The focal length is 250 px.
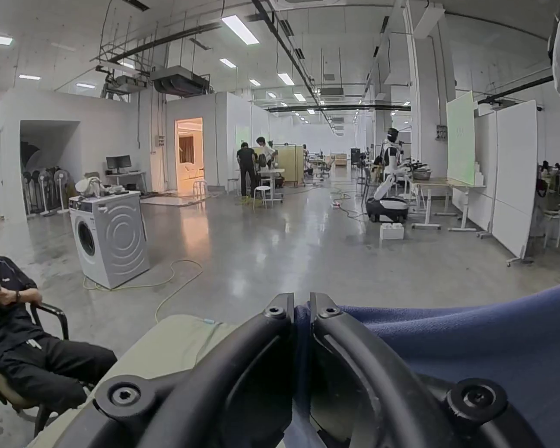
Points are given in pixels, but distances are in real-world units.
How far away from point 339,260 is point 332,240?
25.64 inches

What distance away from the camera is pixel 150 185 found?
6.813 m

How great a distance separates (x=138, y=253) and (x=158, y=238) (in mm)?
1282

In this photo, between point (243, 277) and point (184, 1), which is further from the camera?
point (184, 1)

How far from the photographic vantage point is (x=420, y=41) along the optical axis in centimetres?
406.2

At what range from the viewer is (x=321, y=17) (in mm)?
4831

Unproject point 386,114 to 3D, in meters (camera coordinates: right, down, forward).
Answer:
(3.151, -3.176, 6.282)

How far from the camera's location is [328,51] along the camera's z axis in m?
6.294

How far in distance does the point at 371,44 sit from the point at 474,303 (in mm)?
7287

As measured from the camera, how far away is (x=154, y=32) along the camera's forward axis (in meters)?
4.618

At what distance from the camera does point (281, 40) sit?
13.627ft

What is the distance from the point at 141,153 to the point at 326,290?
22.975ft

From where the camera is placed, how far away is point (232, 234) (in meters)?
3.713

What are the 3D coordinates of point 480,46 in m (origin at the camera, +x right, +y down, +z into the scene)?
(5.837, -4.987, 4.173)

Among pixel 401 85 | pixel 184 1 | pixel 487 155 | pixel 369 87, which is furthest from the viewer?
pixel 369 87

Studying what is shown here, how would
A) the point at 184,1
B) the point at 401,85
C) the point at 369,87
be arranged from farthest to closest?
the point at 369,87
the point at 401,85
the point at 184,1

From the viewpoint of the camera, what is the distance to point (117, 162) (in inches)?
237.21

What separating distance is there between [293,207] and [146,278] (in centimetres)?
353.8

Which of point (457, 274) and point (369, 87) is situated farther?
point (369, 87)

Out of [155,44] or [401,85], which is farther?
[401,85]

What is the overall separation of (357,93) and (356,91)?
0.104 m

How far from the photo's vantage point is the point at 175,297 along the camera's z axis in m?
2.018

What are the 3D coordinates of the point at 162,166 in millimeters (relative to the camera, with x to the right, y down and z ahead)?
(-3731, -1694, 7058)
